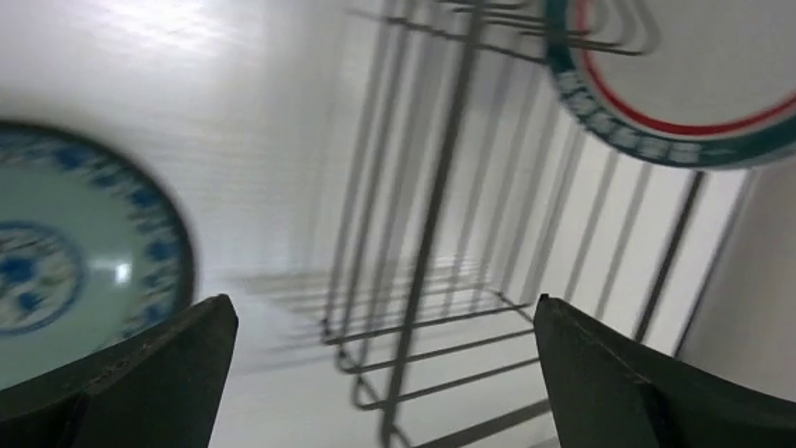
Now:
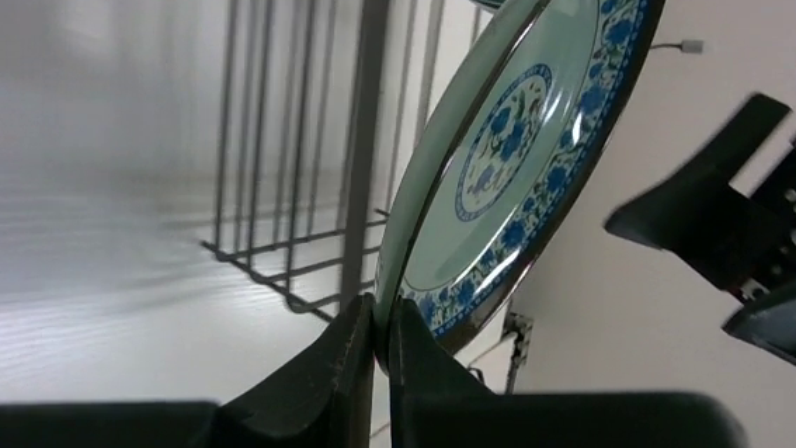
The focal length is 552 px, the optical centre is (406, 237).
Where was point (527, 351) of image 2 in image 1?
hidden
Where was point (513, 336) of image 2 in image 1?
hidden
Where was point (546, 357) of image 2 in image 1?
hidden
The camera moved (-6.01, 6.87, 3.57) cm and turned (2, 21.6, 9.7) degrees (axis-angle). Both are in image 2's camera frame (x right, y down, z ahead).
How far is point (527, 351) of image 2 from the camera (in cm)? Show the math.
In image 1: hidden, so can't triangulate
Estimated depth ≈ 109.6 cm
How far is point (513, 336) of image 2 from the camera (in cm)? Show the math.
In image 1: hidden, so can't triangulate
Estimated depth ≈ 93.8 cm
